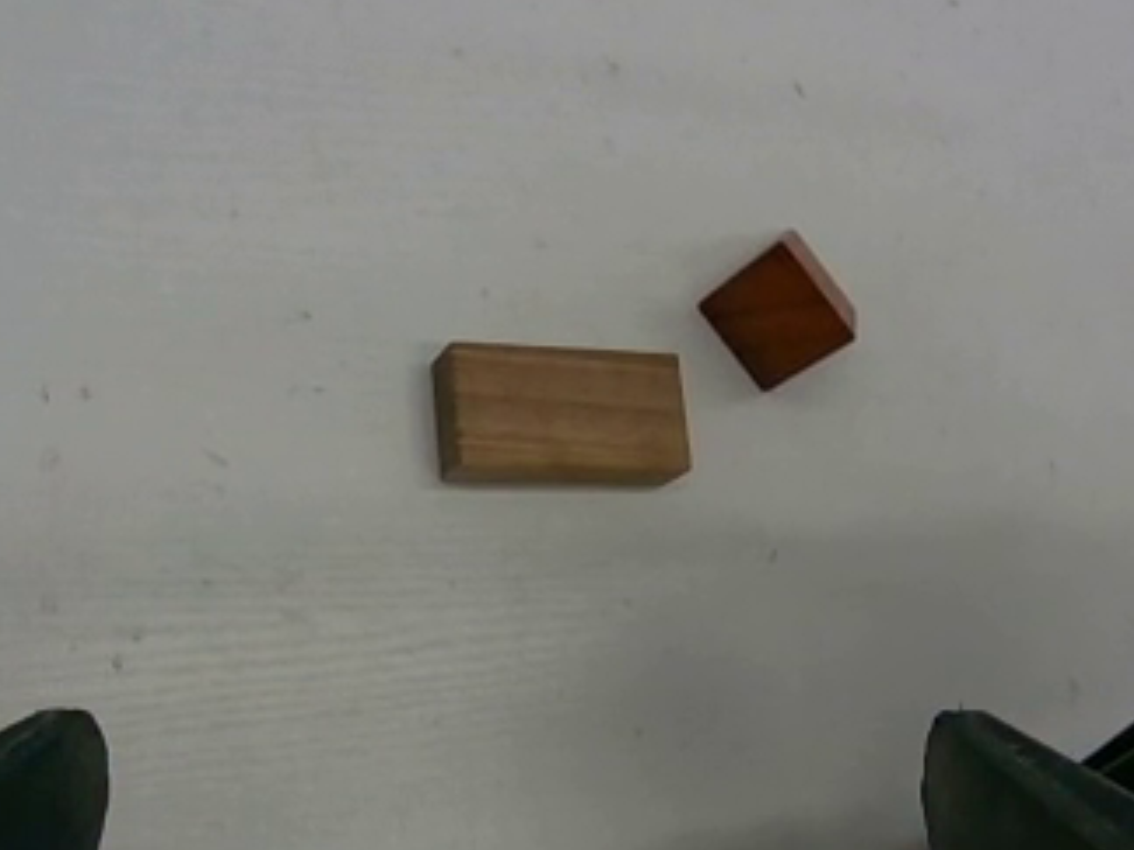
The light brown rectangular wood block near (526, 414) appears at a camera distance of 12.5 in.
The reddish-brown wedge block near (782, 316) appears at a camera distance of 13.7 in.
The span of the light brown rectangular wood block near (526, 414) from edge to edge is 1.2 in.
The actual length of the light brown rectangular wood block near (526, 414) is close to 2.5 in.
